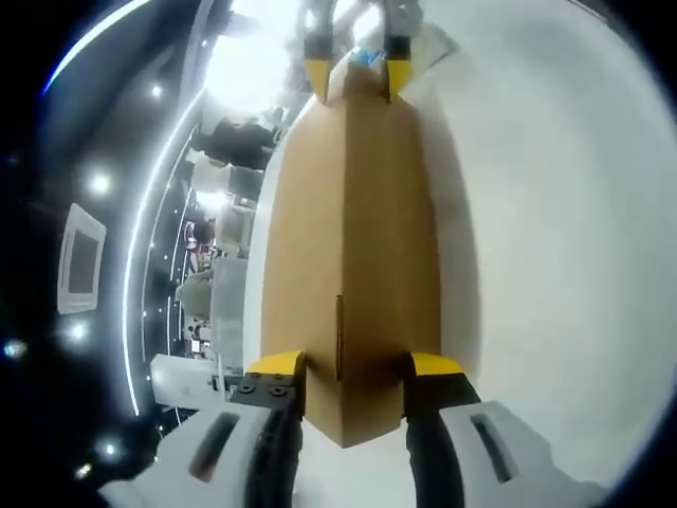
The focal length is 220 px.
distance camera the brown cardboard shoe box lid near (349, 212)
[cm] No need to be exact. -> About 12 centimeters from the camera.
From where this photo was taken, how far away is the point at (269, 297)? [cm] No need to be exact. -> I'd say 17 centimeters.
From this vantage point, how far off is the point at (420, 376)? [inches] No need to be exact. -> About 3 inches from the camera.
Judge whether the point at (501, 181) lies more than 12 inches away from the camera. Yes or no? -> no
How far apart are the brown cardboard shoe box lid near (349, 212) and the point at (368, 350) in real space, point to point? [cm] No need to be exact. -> Around 7 centimeters.
